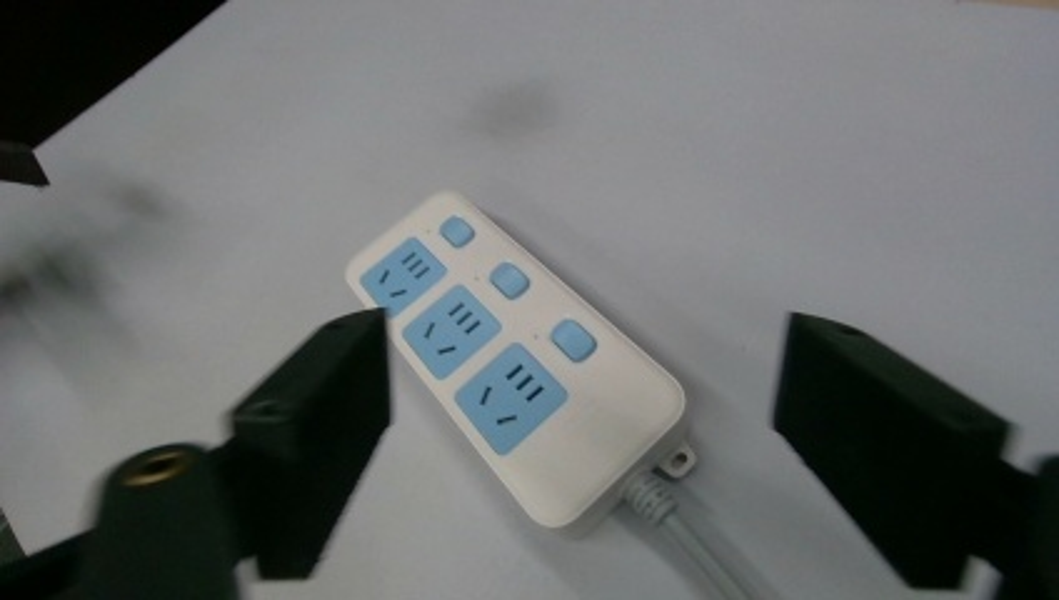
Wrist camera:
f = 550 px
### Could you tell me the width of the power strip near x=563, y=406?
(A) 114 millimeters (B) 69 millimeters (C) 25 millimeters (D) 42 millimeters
B

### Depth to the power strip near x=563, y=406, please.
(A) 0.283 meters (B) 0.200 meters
B

